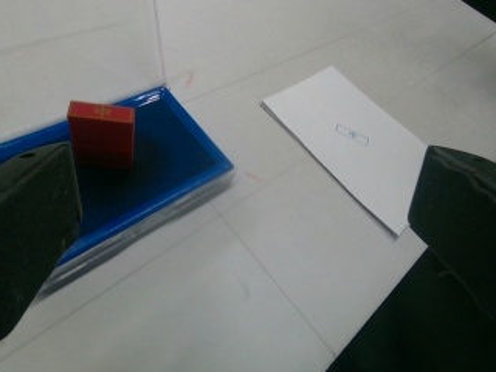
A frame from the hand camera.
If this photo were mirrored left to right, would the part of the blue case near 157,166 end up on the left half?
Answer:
no
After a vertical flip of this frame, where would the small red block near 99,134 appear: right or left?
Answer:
left
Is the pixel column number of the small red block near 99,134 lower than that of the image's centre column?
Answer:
yes
